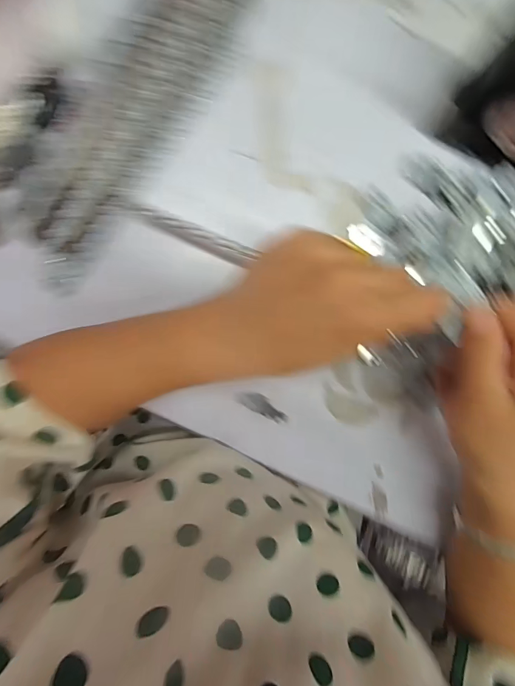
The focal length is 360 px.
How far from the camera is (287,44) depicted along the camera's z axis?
28.4 centimetres

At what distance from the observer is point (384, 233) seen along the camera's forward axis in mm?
301

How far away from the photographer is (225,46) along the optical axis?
28.2 centimetres

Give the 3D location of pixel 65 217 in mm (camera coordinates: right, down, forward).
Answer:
(-152, -100, 290)

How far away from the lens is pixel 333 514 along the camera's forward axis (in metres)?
0.352

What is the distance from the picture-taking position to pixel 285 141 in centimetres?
30.0

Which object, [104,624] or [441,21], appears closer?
[104,624]

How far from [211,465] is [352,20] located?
1.190ft

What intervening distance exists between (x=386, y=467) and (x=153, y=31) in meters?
0.401

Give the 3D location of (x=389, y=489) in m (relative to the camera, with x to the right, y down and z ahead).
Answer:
(0.120, 0.134, 0.333)

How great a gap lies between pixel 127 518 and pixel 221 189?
0.253 m

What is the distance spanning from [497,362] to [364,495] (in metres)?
0.180

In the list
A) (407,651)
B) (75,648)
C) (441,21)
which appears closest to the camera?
(75,648)

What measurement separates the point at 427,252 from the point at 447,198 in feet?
0.148

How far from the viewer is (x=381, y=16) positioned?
10.99 inches

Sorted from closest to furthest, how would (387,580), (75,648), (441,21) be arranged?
(75,648)
(441,21)
(387,580)

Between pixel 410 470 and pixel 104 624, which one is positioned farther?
pixel 410 470

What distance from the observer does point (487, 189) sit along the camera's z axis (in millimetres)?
291

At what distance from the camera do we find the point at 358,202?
11.88 inches

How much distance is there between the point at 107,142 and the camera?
11.20 inches

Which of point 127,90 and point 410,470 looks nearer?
point 127,90

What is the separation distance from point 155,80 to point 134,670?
1.196ft

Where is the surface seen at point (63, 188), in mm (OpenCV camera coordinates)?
(-152, -121, 287)
